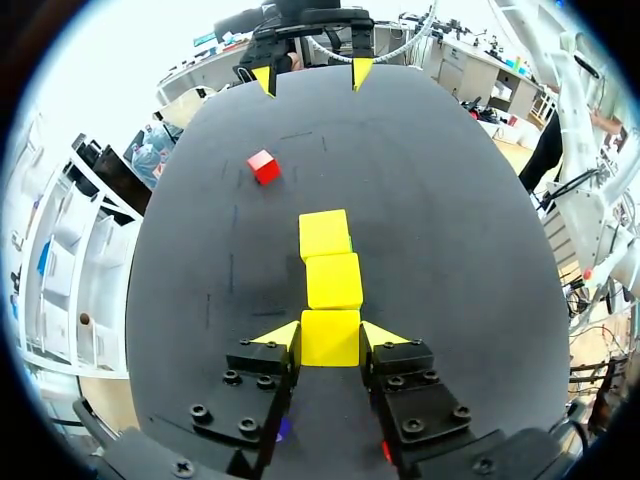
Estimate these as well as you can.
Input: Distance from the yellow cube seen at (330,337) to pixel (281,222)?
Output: about 6.6in
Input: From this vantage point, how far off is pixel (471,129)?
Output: about 12.0in
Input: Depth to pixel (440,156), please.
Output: about 10.7in
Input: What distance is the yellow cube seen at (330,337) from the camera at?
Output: about 4.0in
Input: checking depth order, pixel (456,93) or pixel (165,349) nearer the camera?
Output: pixel (165,349)
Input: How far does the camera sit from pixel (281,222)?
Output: about 9.6in
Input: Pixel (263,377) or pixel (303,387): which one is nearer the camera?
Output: pixel (263,377)
